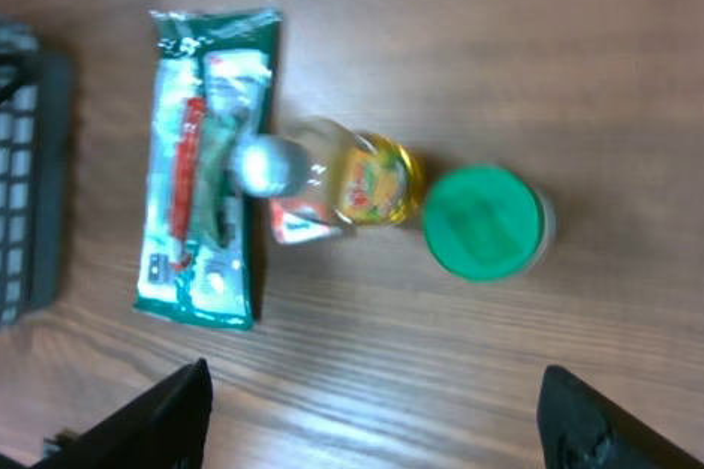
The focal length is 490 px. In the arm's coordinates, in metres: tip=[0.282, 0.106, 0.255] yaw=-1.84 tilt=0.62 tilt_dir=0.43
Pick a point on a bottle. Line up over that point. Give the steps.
Bottle: pixel (337, 176)
Where the gripper would land: (536, 274)
Offset right in the image ≈ -0.093 m
Offset up in the image ≈ 0.059 m
Image right, in the arm's axes = (cos(yaw), sin(yaw)) = (cos(-1.84), sin(-1.84)) = (-0.266, -0.964)
Image up, in the arm's axes = (-sin(yaw), cos(yaw)) = (0.964, -0.266)
Move = offset right · image right + offset up · image up = -0.093 · (-0.266, -0.964) + 0.059 · (0.964, -0.266) = (0.082, 0.074) m
Goal = tip + move = (0.282, 0.106) + (0.082, 0.074) = (0.364, 0.180) m
Distance to move = √(0.082² + 0.074²) = 0.110 m
Lined up before moving (within 0.02 m)? 0.110 ≥ 0.02, so no
